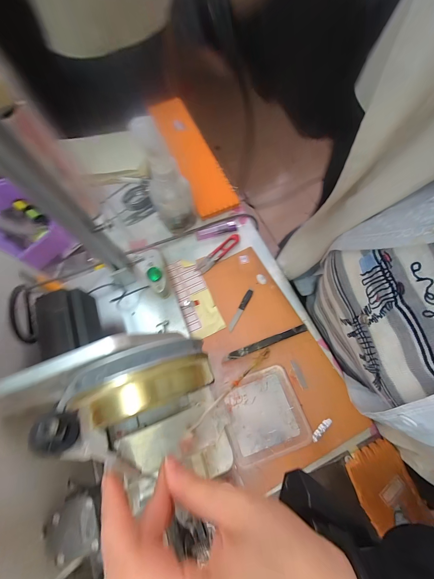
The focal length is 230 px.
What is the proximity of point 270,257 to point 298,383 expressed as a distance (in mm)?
211

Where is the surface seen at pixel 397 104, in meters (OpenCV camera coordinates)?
(0.125, -0.127, 0.163)

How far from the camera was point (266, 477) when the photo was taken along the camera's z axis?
29.7cm

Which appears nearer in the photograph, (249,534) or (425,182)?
(249,534)

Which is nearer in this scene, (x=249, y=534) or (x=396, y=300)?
(x=249, y=534)

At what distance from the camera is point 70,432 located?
0.534 ft

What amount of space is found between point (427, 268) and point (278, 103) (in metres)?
0.31

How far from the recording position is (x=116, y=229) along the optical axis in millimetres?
447

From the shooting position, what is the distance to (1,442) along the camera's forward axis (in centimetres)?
20.4

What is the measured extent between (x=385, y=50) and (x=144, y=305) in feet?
1.27

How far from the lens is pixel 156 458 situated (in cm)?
29.6

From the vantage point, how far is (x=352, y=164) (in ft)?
0.65

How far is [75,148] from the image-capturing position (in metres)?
0.55

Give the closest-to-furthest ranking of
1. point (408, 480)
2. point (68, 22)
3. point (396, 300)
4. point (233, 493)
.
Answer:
point (233, 493) < point (396, 300) < point (408, 480) < point (68, 22)

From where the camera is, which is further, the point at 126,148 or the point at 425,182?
the point at 126,148

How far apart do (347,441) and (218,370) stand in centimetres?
19.6

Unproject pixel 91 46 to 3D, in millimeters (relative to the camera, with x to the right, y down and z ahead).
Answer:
(-248, -482, 492)

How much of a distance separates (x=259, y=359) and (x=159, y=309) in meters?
0.17

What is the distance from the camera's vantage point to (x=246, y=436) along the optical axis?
0.31 meters

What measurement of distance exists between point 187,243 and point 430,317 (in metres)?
0.36

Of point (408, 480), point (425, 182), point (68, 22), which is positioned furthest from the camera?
point (68, 22)

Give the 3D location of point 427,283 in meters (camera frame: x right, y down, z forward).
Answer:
(0.163, -0.004, 0.177)

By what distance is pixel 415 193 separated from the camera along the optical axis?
0.577ft
